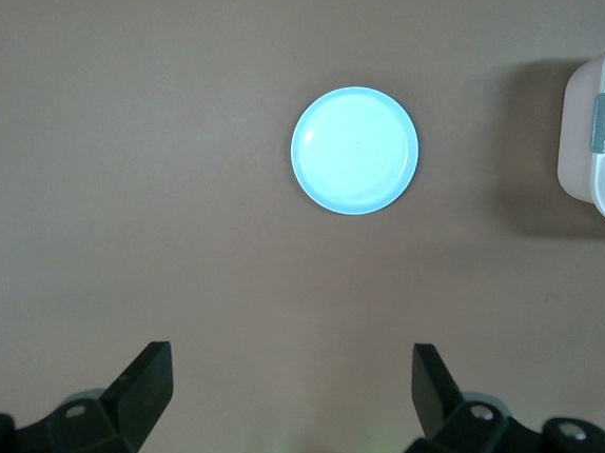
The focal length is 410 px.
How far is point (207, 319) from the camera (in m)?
0.669
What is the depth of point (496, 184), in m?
0.608
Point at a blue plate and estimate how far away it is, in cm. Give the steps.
Position in the image: (354, 150)
Opposite edges: (309, 195), (399, 105)
Size in the image = √((399 - 309)² + (195 - 105)²) = 127 px
Actual size ≈ 18.5 cm
Distance from the camera = focal length · actual size / size in the image = 410 · 18.5 / 127 = 59.7 cm
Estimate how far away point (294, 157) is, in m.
0.607
